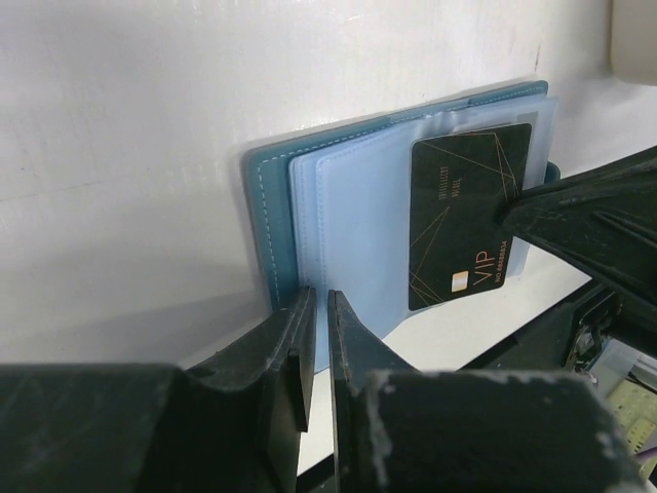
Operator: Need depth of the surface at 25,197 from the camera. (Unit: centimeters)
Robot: Approx. 9.3 cm
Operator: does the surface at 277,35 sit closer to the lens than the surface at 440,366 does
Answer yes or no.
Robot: Yes
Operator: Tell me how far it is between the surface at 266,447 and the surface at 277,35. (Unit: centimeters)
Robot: Approx. 10.5 cm
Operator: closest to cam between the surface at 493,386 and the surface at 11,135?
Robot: The surface at 493,386
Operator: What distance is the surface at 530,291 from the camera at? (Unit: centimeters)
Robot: Approx. 29.5 cm
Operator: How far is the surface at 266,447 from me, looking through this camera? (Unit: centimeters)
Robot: Approx. 6.1 cm
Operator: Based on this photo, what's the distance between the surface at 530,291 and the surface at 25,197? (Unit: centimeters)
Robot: Approx. 30.0 cm
